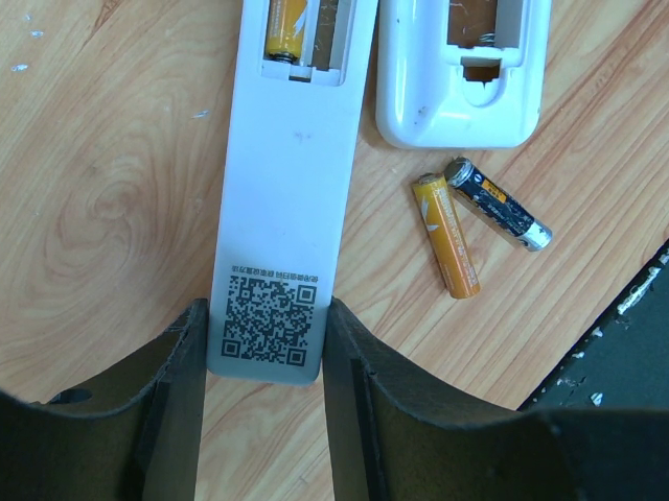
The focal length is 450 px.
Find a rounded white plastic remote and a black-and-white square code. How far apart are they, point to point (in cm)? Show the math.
Rounded white plastic remote: at (459, 94), depth: about 12.6 cm
Black-and-white square code: at (269, 320), depth: about 12.1 cm
Offset in the image plane: about 8.3 cm
Depth offset = 12.6 - 12.1 = 0.5 cm
Total distance = sqrt(offset in the image plane^2 + depth offset^2) = sqrt(8.3^2 + 0.5^2) = 8.3 cm
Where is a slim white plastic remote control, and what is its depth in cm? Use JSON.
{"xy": [284, 209], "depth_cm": 12.3}
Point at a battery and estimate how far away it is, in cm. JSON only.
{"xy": [286, 26], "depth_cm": 11.4}
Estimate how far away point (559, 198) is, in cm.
15.9
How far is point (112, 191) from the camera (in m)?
0.14
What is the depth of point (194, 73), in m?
0.14
